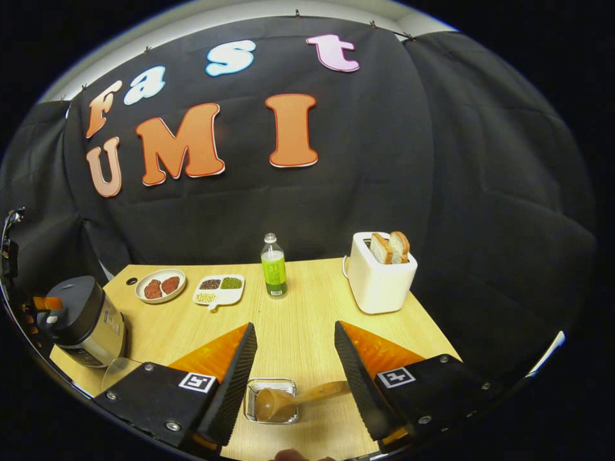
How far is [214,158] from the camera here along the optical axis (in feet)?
2.01

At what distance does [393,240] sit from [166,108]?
0.89 m

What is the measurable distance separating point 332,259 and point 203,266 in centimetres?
51.4

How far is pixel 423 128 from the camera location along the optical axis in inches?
24.92

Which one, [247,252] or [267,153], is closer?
[267,153]

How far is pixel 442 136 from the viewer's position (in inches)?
23.55

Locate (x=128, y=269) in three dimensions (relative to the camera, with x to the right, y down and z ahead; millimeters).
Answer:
(-855, 209, 689)

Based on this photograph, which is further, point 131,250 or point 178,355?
point 131,250

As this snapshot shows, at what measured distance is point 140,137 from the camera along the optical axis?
19.96 inches

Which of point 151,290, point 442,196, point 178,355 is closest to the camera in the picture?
point 178,355

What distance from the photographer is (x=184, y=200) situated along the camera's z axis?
26.01 inches

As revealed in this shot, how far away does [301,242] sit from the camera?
786mm

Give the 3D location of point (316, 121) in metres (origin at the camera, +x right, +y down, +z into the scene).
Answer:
(0.037, -0.418, 0.604)

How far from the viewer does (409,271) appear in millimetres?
403

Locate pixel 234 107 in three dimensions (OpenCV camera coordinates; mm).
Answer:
(-233, -474, 544)

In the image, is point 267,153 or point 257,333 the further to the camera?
point 267,153

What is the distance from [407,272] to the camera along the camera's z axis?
40.3 cm

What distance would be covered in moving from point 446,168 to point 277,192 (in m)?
0.67

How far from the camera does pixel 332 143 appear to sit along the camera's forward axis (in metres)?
0.64

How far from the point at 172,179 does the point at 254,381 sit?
29.75 inches

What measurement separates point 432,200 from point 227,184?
810 mm

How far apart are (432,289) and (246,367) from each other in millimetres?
895

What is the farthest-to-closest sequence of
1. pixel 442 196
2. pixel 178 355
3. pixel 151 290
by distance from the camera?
pixel 442 196
pixel 151 290
pixel 178 355
